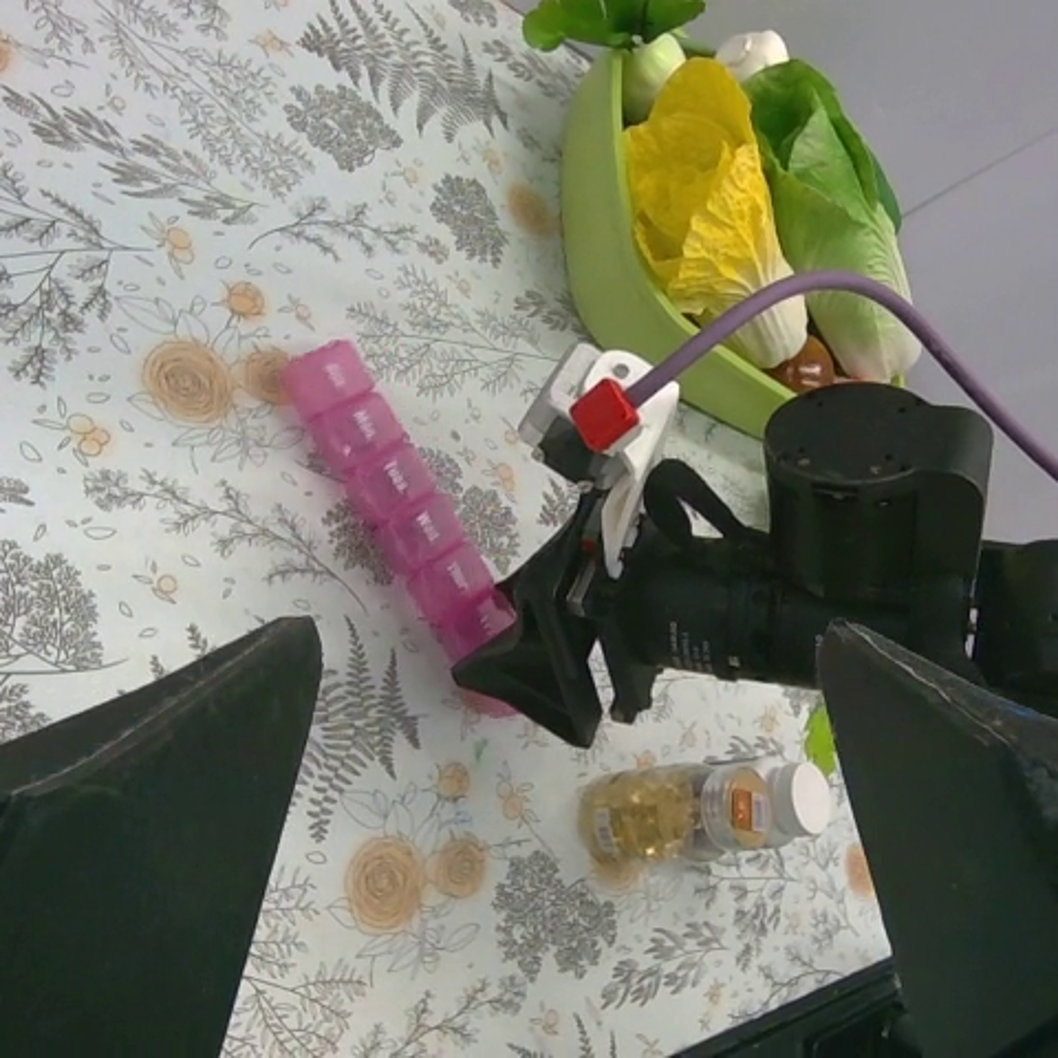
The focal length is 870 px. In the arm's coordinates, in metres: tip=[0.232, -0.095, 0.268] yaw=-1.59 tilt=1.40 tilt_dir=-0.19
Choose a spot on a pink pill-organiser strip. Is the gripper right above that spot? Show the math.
Pink pill-organiser strip: pixel (353, 424)
Spot straight below the gripper: (90, 796)
Error right in the image ≈ 0.070 m
Error up in the image ≈ 0.178 m
Image right, in the arm's axes = (cos(yaw), sin(yaw)) = (cos(-1.59), sin(-1.59)) = (-0.019, -1.000)
Image up, in the arm's axes = (-sin(yaw), cos(yaw)) = (1.000, -0.019)
Move = error right × image right + error up × image up = 0.070 × (-0.019, -1.000) + 0.178 × (1.000, -0.019) = (0.177, -0.073) m
Target = tip + move = (0.232, -0.095) + (0.177, -0.073) = (0.409, -0.168) m
Length of the move = √(0.177² + (-0.073)²) = 0.191 m
Lined up (within 0.02 m)? 0.191 ≥ 0.02, so no
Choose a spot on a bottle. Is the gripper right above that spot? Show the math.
Bottle: pixel (675, 810)
Spot straight below the gripper: (90, 796)
Error right in the image ≈ 0.249 m
Error up in the image ≈ 0.016 m
Image right, in the arm's axes = (cos(yaw), sin(yaw)) = (cos(-1.59), sin(-1.59)) = (-0.019, -1.000)
Image up, in the arm's axes = (-sin(yaw), cos(yaw)) = (1.000, -0.019)
Move = error right × image right + error up × image up = 0.249 × (-0.019, -1.000) + 0.016 × (1.000, -0.019) = (0.011, -0.249) m
Target = tip + move = (0.232, -0.095) + (0.011, -0.249) = (0.243, -0.344) m
Length of the move = √(0.011² + (-0.249)²) = 0.249 m
Lined up (within 0.02 m)? 0.249 ≥ 0.02, so no
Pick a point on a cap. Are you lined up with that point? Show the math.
Cap: pixel (803, 803)
Spot straight below the gripper: (90, 796)
Error right in the image ≈ 0.324 m
Error up in the image ≈ 0.024 m
Image right, in the arm's axes = (cos(yaw), sin(yaw)) = (cos(-1.59), sin(-1.59)) = (-0.019, -1.000)
Image up, in the arm's axes = (-sin(yaw), cos(yaw)) = (1.000, -0.019)
Move = error right × image right + error up × image up = 0.324 × (-0.019, -1.000) + 0.024 × (1.000, -0.019) = (0.018, -0.324) m
Target = tip + move = (0.232, -0.095) + (0.018, -0.324) = (0.250, -0.419) m
Length of the move = √(0.018² + (-0.324)²) = 0.324 m
Lined up (within 0.02 m)? 0.324 ≥ 0.02, so no
